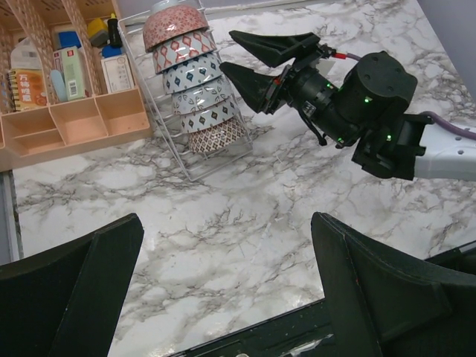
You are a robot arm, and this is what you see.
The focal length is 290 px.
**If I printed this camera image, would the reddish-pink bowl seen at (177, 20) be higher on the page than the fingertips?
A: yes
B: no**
A

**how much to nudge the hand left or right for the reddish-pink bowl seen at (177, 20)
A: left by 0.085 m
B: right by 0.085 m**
A

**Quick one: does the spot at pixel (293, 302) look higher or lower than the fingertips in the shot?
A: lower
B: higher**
A

